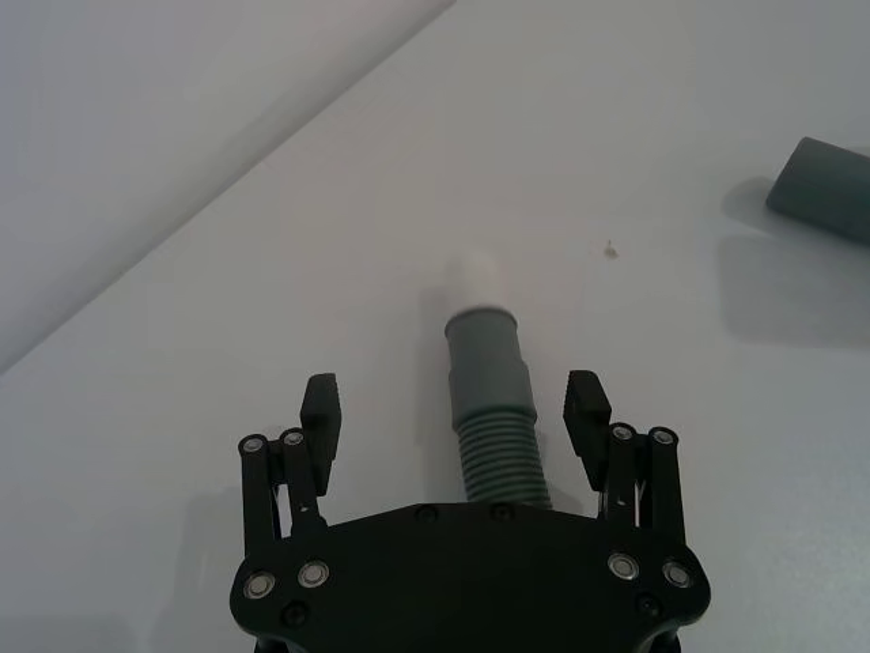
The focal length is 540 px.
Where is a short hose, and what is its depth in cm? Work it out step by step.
Position in the image: (496, 442)
Edge pixels: (452, 417), (533, 404)
Span in the image = √((533 − 452)² + (417 − 404)²) = 82 px
Real span ≈ 2.3 cm
Distance from the camera = focal length × real span / span in the image = 540 × 2.3 / 82 = 15.1 cm
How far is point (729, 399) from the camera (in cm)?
17.2
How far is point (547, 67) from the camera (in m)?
0.279
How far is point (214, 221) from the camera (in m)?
0.205
